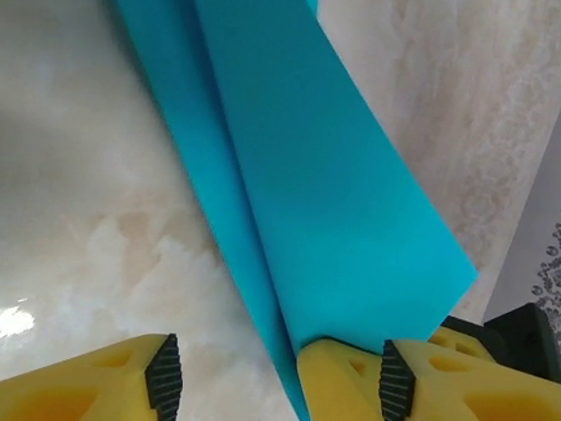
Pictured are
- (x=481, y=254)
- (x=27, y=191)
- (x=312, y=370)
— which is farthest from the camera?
(x=481, y=254)

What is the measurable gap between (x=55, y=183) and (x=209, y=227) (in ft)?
0.18

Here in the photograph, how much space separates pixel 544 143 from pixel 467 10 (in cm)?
41.6

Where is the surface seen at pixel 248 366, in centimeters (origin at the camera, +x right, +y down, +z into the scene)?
(-1.2, 6.1, 20.3)

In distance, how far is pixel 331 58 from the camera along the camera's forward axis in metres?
0.10

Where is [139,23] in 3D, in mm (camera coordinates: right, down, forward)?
(-30, -39, 104)

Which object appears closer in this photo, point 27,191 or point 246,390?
point 27,191

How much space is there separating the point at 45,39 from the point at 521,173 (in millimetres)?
560

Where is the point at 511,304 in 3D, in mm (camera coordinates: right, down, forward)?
(329, 133, 730)

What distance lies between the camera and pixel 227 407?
200 mm

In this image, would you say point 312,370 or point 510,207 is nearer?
point 312,370

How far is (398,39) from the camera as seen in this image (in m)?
0.21

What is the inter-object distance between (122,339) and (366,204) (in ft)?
0.25

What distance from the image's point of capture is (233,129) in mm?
118

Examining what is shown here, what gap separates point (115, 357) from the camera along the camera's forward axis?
83mm

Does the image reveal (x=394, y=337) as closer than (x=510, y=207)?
Yes

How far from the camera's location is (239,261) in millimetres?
154

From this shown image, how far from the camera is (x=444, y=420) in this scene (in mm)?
65

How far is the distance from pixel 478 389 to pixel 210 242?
98mm

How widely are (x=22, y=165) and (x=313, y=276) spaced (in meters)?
0.08

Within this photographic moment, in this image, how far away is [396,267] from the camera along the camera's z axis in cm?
12.8

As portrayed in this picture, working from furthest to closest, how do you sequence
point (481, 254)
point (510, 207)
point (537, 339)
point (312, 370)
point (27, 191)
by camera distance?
1. point (510, 207)
2. point (481, 254)
3. point (537, 339)
4. point (312, 370)
5. point (27, 191)

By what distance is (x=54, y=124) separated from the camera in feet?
0.33
